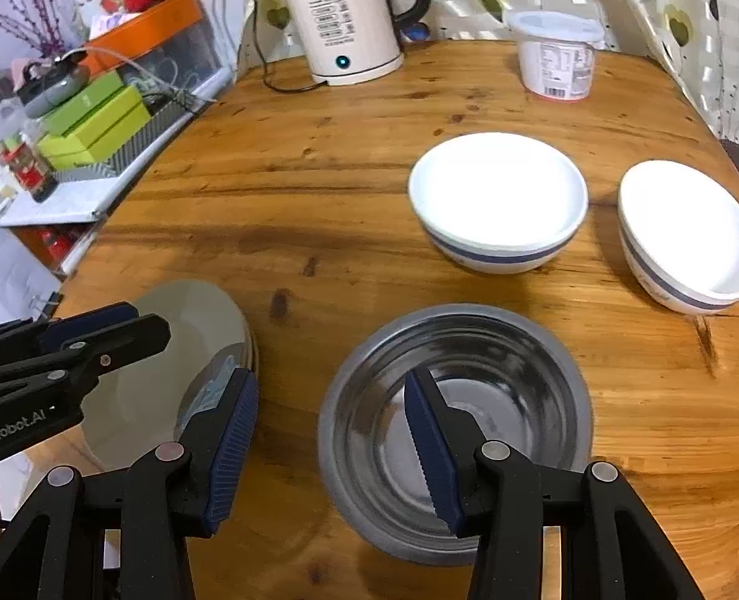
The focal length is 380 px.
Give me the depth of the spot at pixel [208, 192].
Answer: 15.2 in
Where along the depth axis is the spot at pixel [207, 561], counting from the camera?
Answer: 6.8 in
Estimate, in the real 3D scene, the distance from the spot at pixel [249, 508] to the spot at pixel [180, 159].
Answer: 18.1 in
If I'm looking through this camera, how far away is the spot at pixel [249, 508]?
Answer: 7.6 in
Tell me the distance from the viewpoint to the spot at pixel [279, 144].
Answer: 16.2 in
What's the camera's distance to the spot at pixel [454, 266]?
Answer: 10.3 in
